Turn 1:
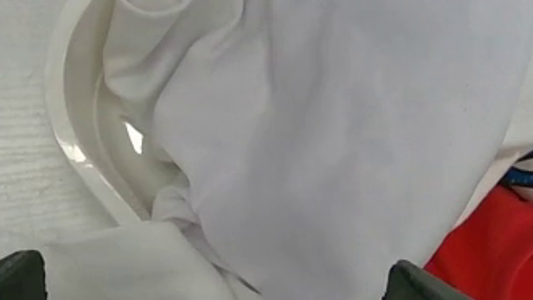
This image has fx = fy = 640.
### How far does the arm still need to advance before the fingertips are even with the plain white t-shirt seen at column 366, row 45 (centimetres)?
12.3

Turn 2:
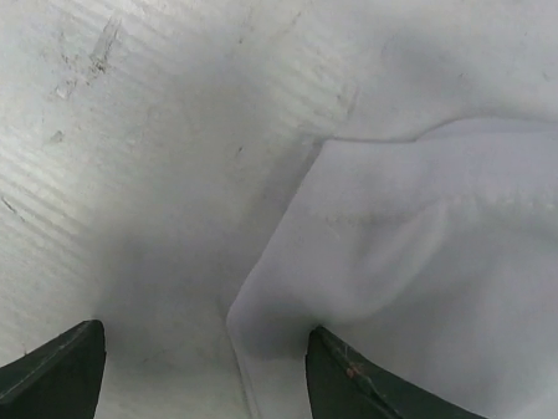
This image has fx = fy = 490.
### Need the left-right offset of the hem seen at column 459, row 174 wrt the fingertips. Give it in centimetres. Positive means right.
7.0

